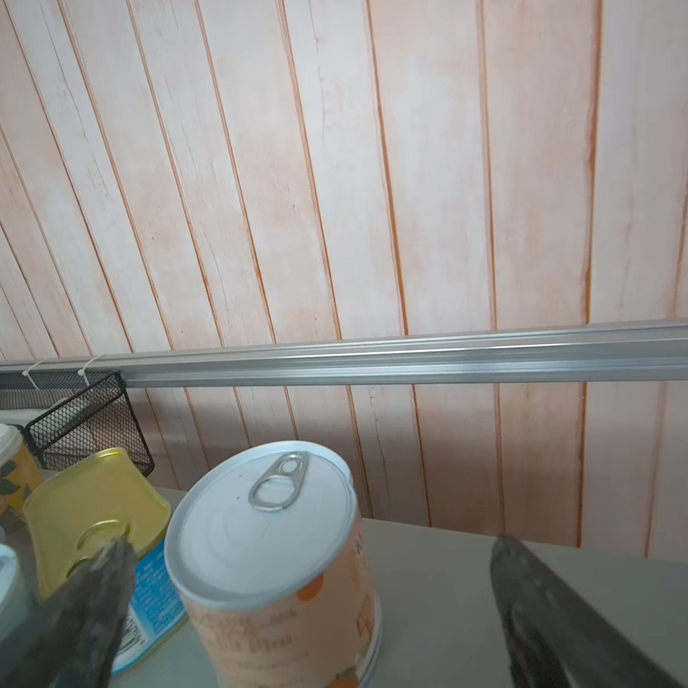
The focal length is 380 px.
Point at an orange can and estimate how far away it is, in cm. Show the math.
Pixel: (265, 562)
Endpoints: (180, 594), (363, 553)
Size in pixels = sqrt((363 - 180)^2 + (594 - 553)^2) = 188 px
Actual size ≈ 6.2 cm
Distance = focal length * actual size / size in pixels = 380 * 6.2 / 188 = 12.5 cm
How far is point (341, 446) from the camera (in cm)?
43.5
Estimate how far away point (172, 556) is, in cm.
13.7
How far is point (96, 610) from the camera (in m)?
0.076
